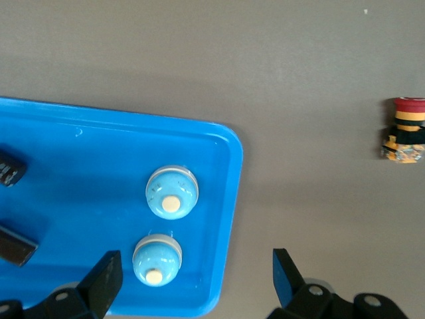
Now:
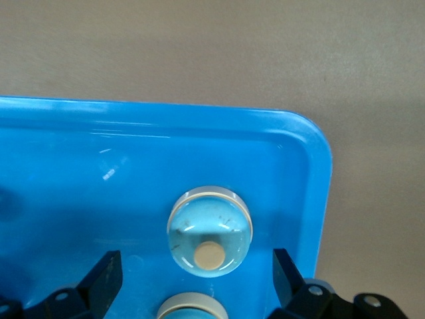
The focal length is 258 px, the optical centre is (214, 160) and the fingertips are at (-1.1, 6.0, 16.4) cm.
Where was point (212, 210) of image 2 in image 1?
[174, 178]
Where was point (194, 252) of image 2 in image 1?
[162, 201]
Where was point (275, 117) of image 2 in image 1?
[210, 127]
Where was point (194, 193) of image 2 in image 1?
[163, 168]
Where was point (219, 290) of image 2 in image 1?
[176, 232]
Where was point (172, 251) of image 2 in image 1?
[148, 202]
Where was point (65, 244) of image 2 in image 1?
[75, 199]
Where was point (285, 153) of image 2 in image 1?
[219, 147]
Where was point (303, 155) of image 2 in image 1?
[227, 149]
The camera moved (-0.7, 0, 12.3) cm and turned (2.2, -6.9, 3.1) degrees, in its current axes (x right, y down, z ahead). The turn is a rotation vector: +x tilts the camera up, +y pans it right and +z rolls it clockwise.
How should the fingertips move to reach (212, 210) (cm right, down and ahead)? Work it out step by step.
Match in image 1: (174, 178)
Lens distortion: small
With the camera's turn undone = (174, 178) rotated by (-2.2, 6.9, -3.1) degrees = (207, 189)
Shift in y = 189 - 210 = -21 px
Pixels from centre = 189 - 160 = 29 px
Depth = (focal length * move down - pixels from centre * move ahead) / shift = (258 * 0 - 29 * 12.3) / (-21) = (0 - 356.7) / (-21) = -356.7 / (-21) = 17.0 cm
Right of the camera = (x - centre x) * depth / focal length = (212 - 214) * 17.0 / 258 = -0.1 cm
Down from the camera = (y - centre y) * depth / focal length = (210 - 160) * 17.0 / 258 = 3.3 cm
Offset = (right, down, depth) - fingertips = (-0.1, 3.3, 17.0) - (-1.1, 6.0, 16.4) = (1.0, -2.7, 0.6) cm
If I closed now, would that point be between the fingertips? no
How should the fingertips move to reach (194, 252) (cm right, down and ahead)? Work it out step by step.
Match in image 1: (162, 201)
Lens distortion: small
With the camera's turn undone = (162, 201) rotated by (-2.2, 6.9, -3.1) degrees = (196, 212)
Shift in y = 212 - 252 = -40 px
Pixels from centre = 212 - 160 = 52 px
Depth = (focal length * move down - pixels from centre * move ahead) / shift = (258 * 0 - 52 * 12.3) / (-40) = (0 - 639.6) / (-40) = -639.6 / (-40) = 16.0 cm
Right of the camera = (x - centre x) * depth / focal length = (194 - 214) * 16.0 / 258 = -1.2 cm
Down from the camera = (y - centre y) * depth / focal length = (252 - 160) * 16.0 / 258 = 5.7 cm
Offset = (right, down, depth) - fingertips = (-1.2, 5.7, 16.0) - (-1.1, 6.0, 16.4) = (-0.1, -0.3, -0.4) cm
If I closed now, would that point be between the fingertips? yes
